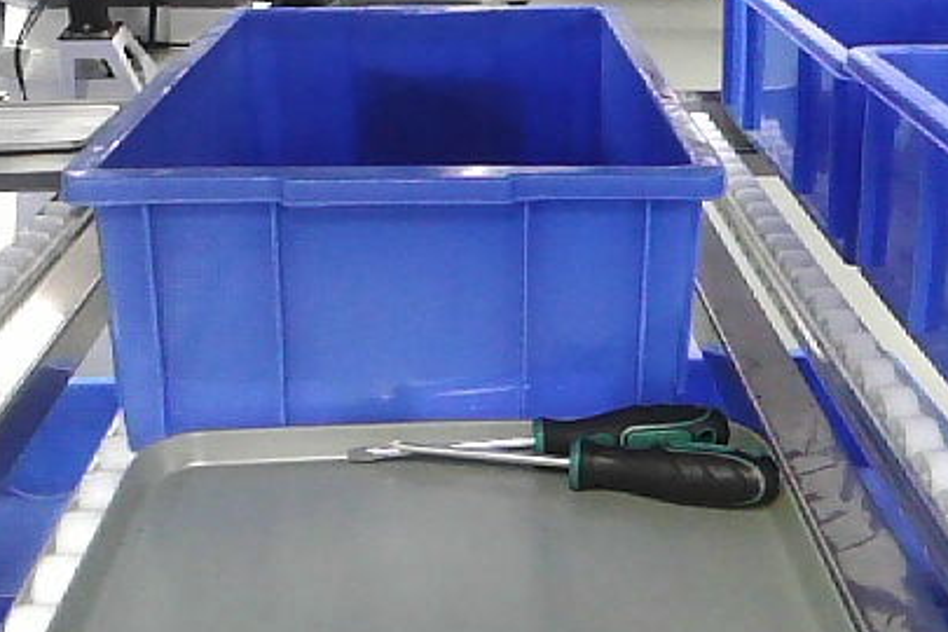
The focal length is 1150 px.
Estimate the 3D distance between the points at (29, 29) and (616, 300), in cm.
144.9
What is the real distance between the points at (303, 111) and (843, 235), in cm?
49.0
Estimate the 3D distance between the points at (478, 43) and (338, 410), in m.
0.47
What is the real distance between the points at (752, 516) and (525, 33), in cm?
55.7
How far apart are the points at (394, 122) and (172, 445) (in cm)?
47.3
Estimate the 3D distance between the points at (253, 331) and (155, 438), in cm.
8.8
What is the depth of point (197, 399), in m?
0.66
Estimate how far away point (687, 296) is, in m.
0.65
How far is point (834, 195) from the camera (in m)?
0.92
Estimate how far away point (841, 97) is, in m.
0.89
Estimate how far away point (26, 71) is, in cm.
172.7
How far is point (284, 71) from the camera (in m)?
1.05
